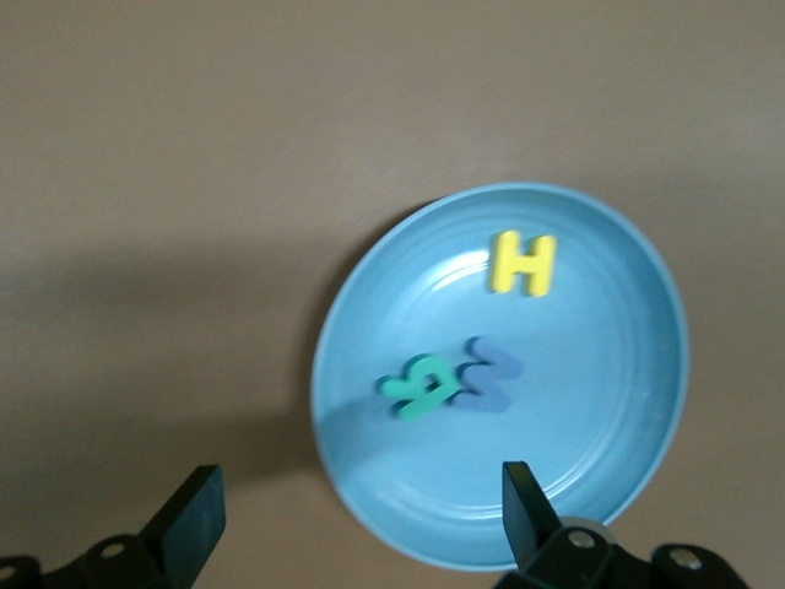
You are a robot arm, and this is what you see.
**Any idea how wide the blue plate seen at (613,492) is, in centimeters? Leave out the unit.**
19.7

